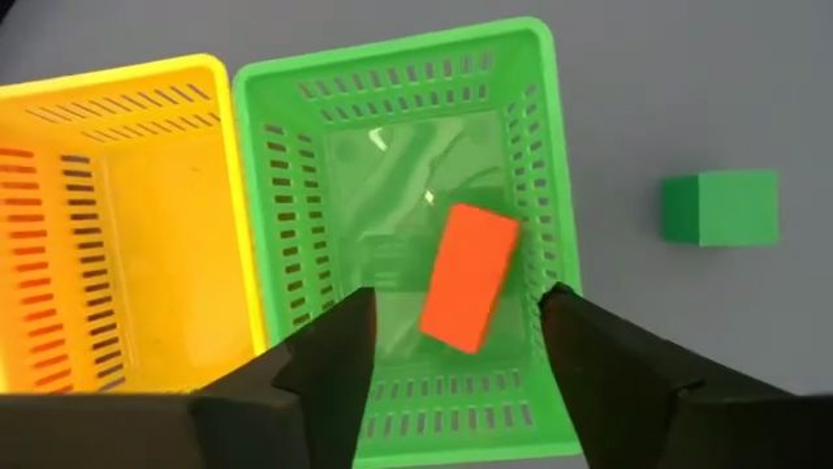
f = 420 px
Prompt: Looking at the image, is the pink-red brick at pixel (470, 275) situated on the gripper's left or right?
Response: Right

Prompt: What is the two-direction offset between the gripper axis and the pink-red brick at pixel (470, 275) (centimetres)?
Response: 1.2 centimetres right; 2.4 centimetres down

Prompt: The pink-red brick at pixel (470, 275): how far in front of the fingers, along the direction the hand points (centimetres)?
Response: About 7.4 centimetres

